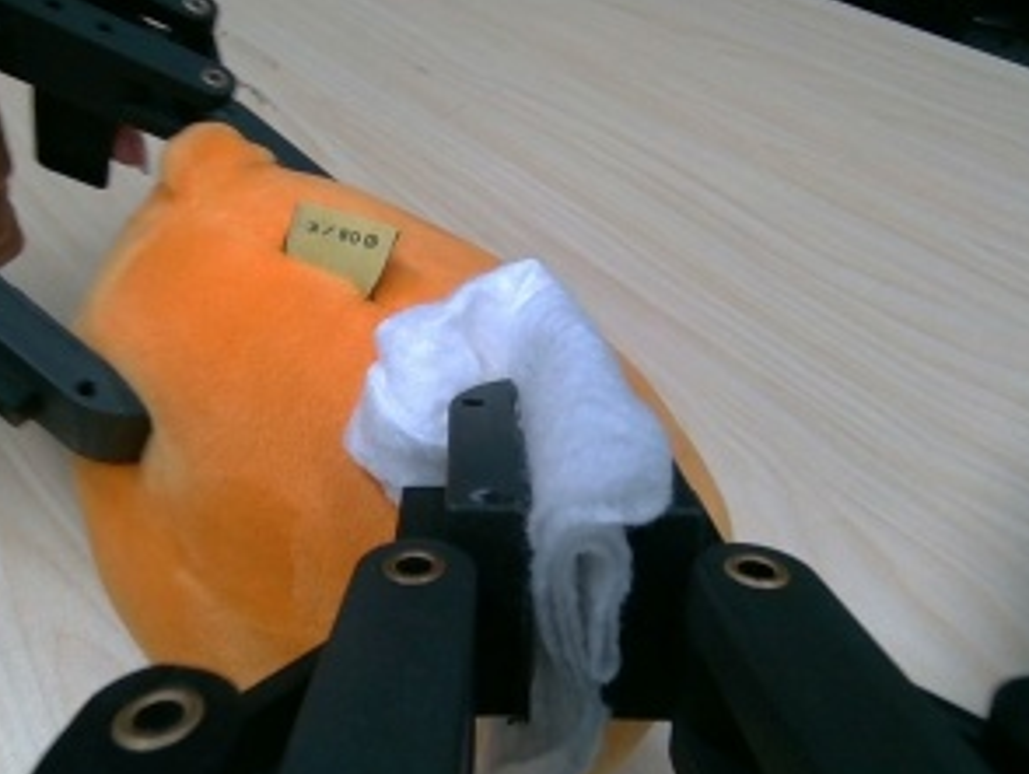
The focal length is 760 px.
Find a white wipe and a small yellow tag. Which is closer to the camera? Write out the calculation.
White wipe: at (547, 425), depth ≈ 8.7 cm
Small yellow tag: at (341, 246), depth ≈ 12.8 cm
Compare the depths: 8.7 < 12.8
Closer: white wipe
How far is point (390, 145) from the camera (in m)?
0.360
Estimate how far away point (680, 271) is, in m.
0.302
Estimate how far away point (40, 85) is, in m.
0.171
